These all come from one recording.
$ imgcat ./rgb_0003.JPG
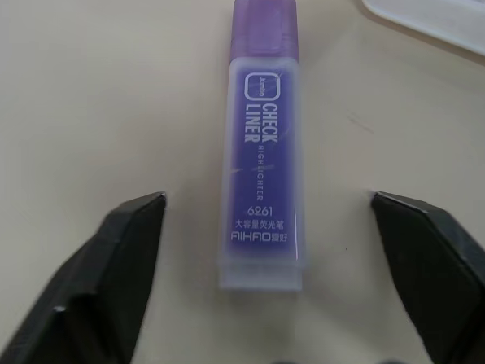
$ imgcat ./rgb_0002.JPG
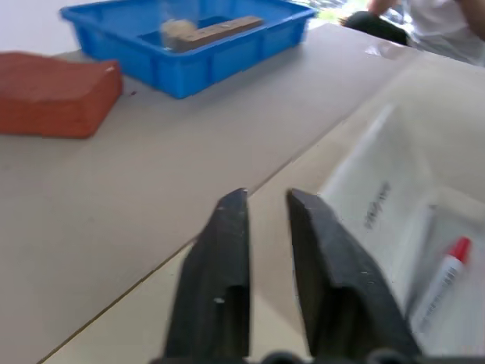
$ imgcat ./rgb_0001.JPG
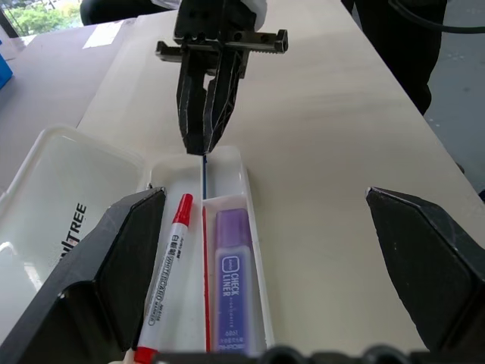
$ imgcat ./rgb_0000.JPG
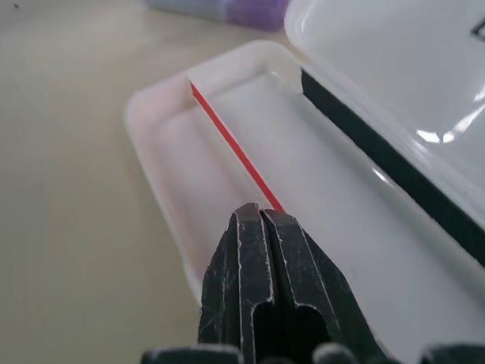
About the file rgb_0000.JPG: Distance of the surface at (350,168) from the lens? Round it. 12cm
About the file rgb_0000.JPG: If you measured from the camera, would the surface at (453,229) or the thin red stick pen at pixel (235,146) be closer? the surface at (453,229)
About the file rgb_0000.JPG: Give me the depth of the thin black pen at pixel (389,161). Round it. 12cm
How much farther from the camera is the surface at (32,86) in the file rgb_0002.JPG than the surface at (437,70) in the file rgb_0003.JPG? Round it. 18cm
